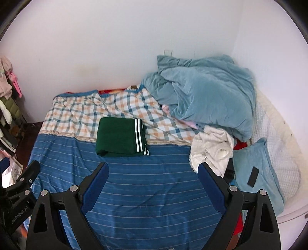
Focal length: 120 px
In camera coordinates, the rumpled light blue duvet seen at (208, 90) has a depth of 63.6 centimetres.
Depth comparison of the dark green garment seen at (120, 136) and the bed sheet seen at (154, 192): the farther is the dark green garment.
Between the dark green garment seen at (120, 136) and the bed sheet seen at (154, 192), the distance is 38.1 centimetres.
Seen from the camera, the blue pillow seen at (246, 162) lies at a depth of 62.3 centimetres.
